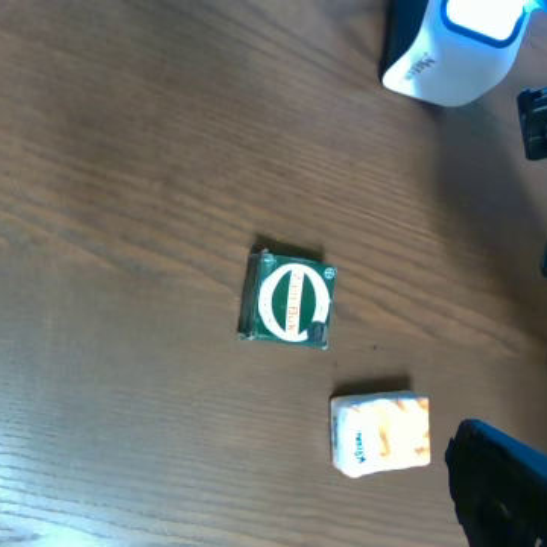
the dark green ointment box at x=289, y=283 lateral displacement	59 mm right
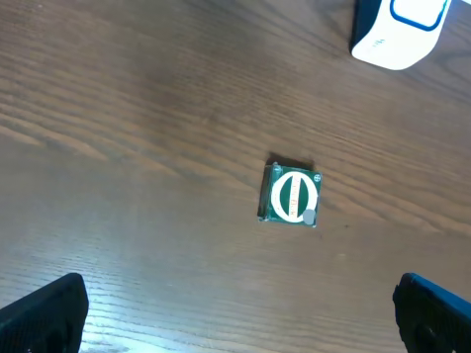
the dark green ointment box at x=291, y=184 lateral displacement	59 mm right
